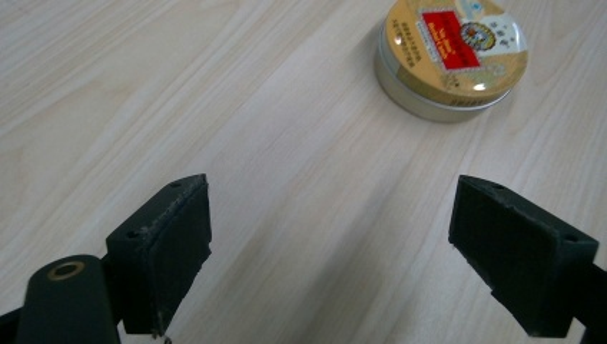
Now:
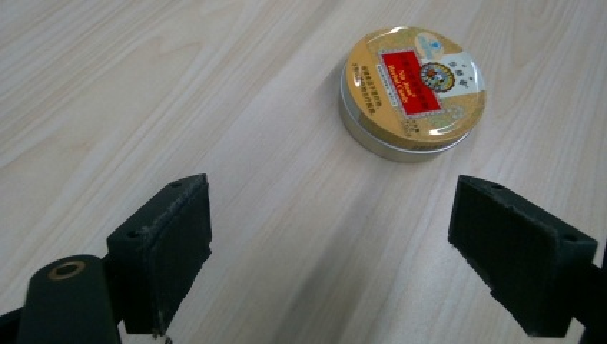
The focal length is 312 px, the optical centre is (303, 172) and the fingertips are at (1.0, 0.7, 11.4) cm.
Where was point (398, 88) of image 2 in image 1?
[438, 45]
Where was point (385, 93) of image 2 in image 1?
[425, 49]
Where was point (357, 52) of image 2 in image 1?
[396, 9]
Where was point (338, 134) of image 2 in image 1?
[373, 92]
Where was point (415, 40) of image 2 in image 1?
[456, 1]
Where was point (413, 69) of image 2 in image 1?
[453, 28]
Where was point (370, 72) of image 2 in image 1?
[409, 28]
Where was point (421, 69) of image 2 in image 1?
[461, 28]
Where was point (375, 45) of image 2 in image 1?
[415, 3]
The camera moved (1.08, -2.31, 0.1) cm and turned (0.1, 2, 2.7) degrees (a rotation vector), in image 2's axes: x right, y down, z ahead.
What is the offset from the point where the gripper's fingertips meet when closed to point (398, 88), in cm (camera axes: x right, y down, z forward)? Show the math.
Match in image 1: (438, 45)
Lens distortion: small
Without the rotation = (438, 45) rotated by (-0.1, -2, -2.7) degrees = (419, 42)
Parallax in y = 42 - 88 = -46 px
Pixels from centre = 42 - 172 = -130 px
Depth = (focal length · move down - pixels from centre · move ahead) / parallax = (312 · (-2.31) - (-130) · 0.1) / (-46) = (-720.72 - (-13)) / (-46) = -707.72 / (-46) = 15.4 cm
Right of the camera = (x - centre x) · depth / focal length = (398 - 303) · 15.4 / 312 = 4.7 cm
Down from the camera = (y - centre y) · depth / focal length = (88 - 172) · 15.4 / 312 = -4.1 cm
Offset = (right, down, depth) - fingertips = (4.7, -4.1, 15.4) - (1.0, 0.7, 11.4) = (3.7, -4.8, 4.0) cm
Between the fingers? no
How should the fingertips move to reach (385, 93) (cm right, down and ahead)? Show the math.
Match in image 1: (425, 49)
Lens distortion: small
Without the rotation = (425, 49) rotated by (-0.1, -2, -2.7) degrees = (407, 46)
Parallax in y = 46 - 93 = -47 px
Pixels from centre = 46 - 172 = -126 px
Depth = (focal length · move down - pixels from centre · move ahead) / parallax = (312 · (-2.31) - (-126) · 0.1) / (-47) = (-720.72 - (-12.6)) / (-47) = -708.12 / (-47) = 15.1 cm
Right of the camera = (x - centre x) · depth / focal length = (385 - 303) · 15.1 / 312 = 4.0 cm
Down from the camera = (y - centre y) · depth / focal length = (93 - 172) · 15.1 / 312 = -3.8 cm
Offset = (right, down, depth) - fingertips = (4.0, -3.8, 15.1) - (1.0, 0.7, 11.4) = (3.0, -4.5, 3.7) cm
Between the fingers? no
